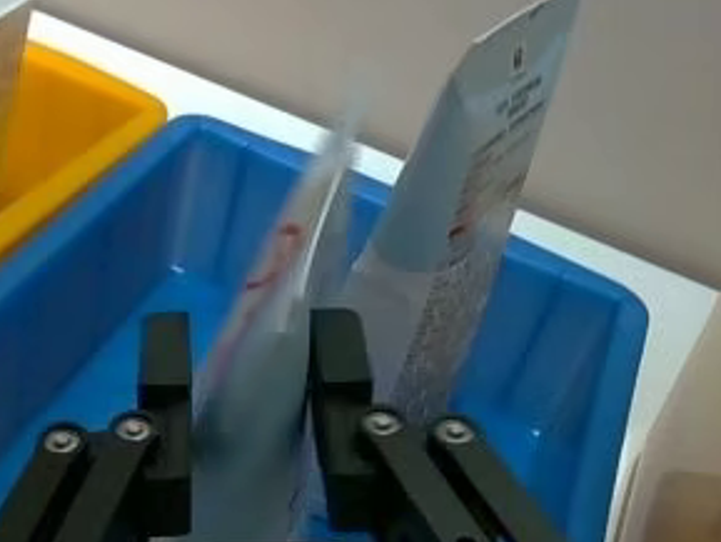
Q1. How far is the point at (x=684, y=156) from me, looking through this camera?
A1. approx. 46.3 centimetres

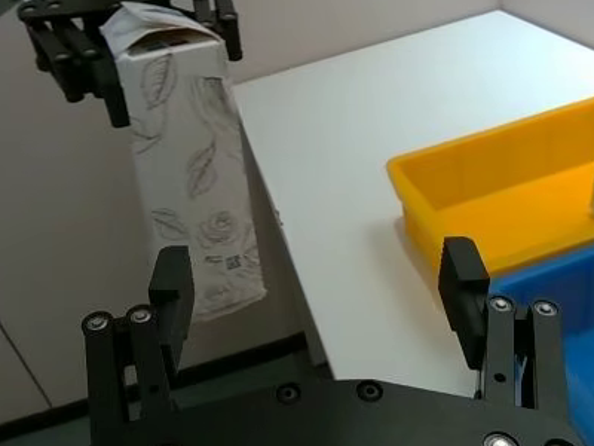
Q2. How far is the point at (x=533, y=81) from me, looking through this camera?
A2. approx. 74.9 centimetres

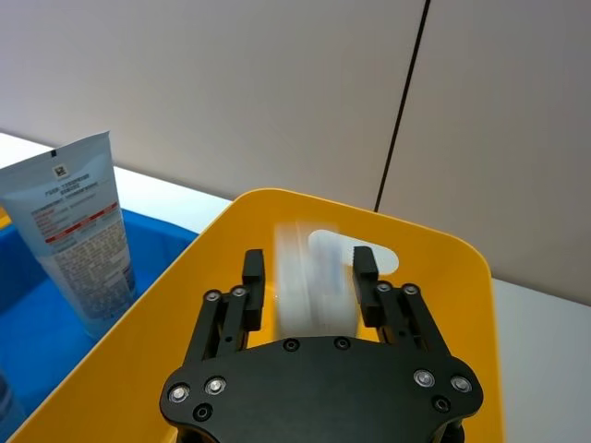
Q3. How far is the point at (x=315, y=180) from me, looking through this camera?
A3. approx. 43.9 centimetres

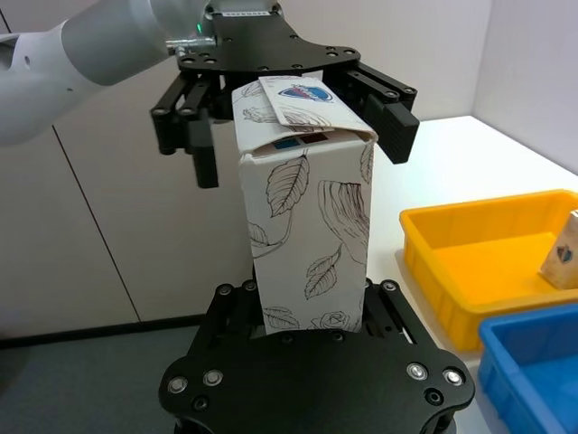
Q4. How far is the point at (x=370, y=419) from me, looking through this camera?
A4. approx. 9.5 centimetres

